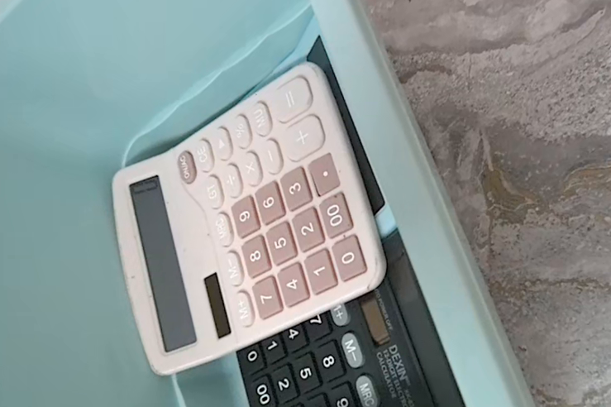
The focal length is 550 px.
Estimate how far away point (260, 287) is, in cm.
28.8
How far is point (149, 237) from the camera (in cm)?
31.9
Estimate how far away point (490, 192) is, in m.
0.29
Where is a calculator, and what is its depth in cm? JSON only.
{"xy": [247, 226], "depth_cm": 29.5}
